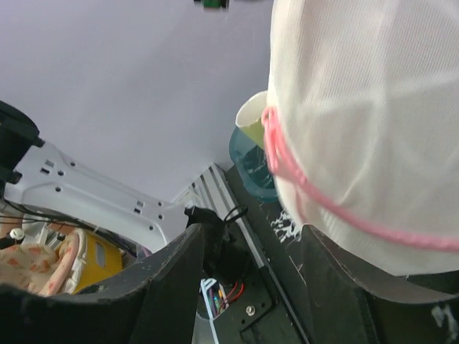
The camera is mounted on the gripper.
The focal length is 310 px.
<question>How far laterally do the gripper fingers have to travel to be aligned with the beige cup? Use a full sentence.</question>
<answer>Taken left-right from the claw, the beige cup is located 0.7 centimeters to the left.</answer>
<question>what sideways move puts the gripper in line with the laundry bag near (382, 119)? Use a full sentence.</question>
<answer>Lining my fingers up with the laundry bag near (382, 119) takes a sideways move of 5.0 centimeters to the right.</answer>
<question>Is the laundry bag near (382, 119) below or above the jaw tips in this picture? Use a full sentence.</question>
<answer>In the picture, the laundry bag near (382, 119) is above the jaw tips.</answer>
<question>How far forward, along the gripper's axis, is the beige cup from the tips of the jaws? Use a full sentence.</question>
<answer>Ignoring sideways offset, the beige cup is ahead of the fingertips along the tool axis by 36.8 centimeters.</answer>
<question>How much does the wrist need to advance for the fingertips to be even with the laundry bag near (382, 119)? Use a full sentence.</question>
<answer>The gripper's remaining advance to be level with the laundry bag near (382, 119) is 1.4 centimeters.</answer>
